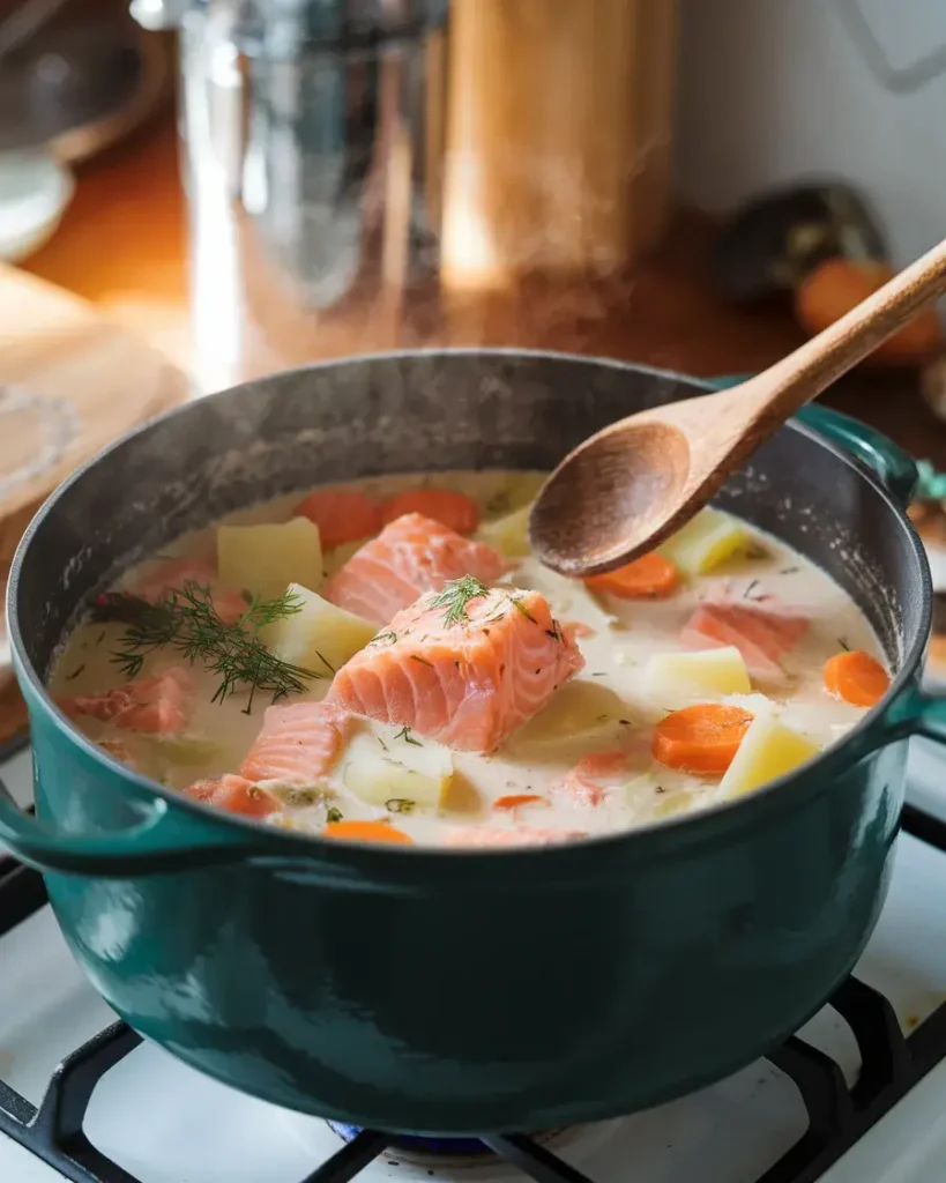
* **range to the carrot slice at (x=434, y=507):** 76.5 cm
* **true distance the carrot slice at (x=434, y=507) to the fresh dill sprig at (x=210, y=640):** 10.0 cm
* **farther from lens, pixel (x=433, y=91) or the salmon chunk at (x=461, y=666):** pixel (x=433, y=91)
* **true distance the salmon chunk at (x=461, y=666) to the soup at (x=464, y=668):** 0.1 cm
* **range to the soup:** 63.9 cm
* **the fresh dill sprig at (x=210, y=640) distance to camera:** 69.6 cm
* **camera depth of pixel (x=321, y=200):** 87.0 cm
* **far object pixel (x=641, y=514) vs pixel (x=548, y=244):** pixel (x=548, y=244)
